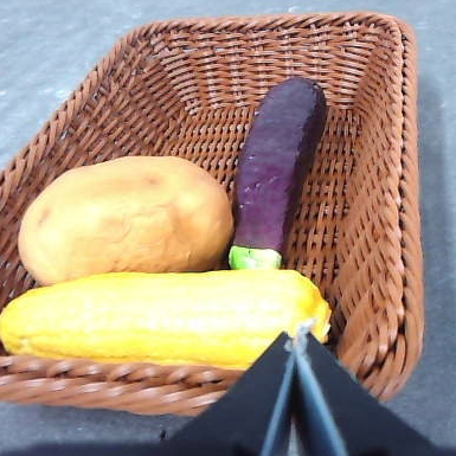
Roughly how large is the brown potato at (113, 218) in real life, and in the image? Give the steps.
Actual span ≈ 8.8 cm
Opposite edges: (21, 226), (230, 208)
Apparent span = √((230 - 21)² + (226 - 208)²) = 210 px
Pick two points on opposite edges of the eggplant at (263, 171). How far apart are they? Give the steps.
Actual span ≈ 3.5 cm
Opposite edges: (238, 163), (302, 184)
Apparent span = √((302 - 238)² + (184 - 163)²) = 67 px
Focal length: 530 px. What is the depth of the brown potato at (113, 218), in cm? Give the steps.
Distance from the camera = focal length · actual span / apparent span = 530 · 8.8 / 210 = 22.2 cm
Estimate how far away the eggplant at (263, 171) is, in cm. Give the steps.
Distance from the camera = focal length · actual span / apparent span = 530 · 3.5 / 67 = 27.7 cm
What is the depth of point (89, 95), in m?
0.313
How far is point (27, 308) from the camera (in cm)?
21.3
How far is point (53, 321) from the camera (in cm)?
20.7
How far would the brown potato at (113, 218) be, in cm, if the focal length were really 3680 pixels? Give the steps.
Distance from the camera = focal length · actual span / apparent span = 3680 · 8.8 / 210 = 154.2 cm
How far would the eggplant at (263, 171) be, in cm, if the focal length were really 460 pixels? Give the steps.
Distance from the camera = focal length · actual span / apparent span = 460 · 3.5 / 67 = 24.0 cm
